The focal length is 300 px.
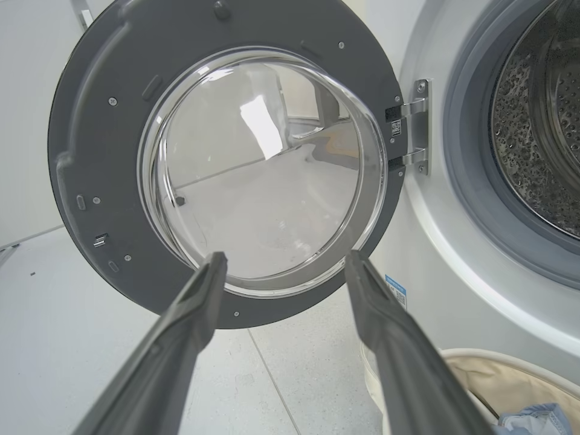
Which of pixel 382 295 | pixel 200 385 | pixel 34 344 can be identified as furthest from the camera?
pixel 34 344

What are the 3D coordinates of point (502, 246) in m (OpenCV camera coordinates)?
(0.286, 0.040, 0.401)

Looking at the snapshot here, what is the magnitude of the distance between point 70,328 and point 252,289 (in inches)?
37.14

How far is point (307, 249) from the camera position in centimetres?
45.6

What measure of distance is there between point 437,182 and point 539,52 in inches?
13.41

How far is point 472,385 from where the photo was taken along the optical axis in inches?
16.35

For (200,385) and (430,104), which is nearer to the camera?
(430,104)

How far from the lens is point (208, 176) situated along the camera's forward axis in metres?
0.363

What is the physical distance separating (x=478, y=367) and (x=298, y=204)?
33.6 centimetres

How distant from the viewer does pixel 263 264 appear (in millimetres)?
434

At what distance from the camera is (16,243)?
173.0 centimetres

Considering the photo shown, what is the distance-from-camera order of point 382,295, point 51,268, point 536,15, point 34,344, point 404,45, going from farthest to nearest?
point 51,268 → point 34,344 → point 404,45 → point 536,15 → point 382,295

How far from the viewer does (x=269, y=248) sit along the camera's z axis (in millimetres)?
432

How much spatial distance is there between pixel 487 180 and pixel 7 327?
5.150 feet

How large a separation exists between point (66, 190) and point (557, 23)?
30.36 inches

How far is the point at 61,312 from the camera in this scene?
1098 millimetres

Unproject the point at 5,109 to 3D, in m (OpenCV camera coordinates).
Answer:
(-1.523, -0.578, 1.496)

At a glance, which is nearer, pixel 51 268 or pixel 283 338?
pixel 283 338

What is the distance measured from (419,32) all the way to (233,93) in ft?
0.847

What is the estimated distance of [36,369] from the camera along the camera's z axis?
0.848 metres

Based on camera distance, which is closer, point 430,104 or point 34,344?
point 430,104

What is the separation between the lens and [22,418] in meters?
0.699

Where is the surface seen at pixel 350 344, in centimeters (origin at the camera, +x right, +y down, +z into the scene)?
(14.1, 30.3, 71.0)
